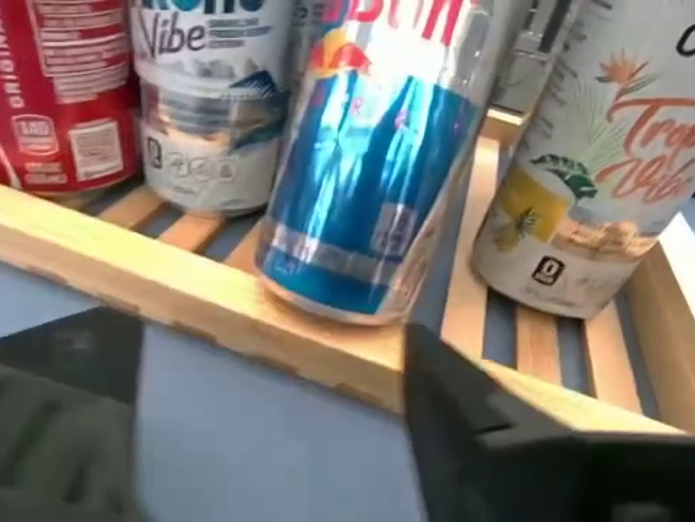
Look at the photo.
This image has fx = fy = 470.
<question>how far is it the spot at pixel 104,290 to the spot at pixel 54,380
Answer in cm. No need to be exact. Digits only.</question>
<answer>9</answer>
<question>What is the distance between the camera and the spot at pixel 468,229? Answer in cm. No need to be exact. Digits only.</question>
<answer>21</answer>
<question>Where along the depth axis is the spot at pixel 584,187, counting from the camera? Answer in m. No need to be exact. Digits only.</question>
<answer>0.14</answer>
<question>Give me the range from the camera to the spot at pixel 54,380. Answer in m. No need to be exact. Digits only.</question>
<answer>0.07</answer>
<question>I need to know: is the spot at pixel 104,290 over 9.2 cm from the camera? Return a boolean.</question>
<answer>true</answer>
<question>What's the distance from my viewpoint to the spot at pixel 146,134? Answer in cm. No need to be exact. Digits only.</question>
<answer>16</answer>
